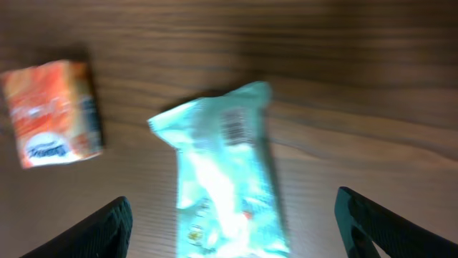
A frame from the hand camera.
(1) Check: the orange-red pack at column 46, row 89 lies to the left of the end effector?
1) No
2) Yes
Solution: 2
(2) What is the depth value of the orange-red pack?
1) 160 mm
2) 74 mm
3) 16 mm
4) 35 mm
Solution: 1
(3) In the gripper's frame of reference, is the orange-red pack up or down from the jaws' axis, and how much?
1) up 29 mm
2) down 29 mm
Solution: 1
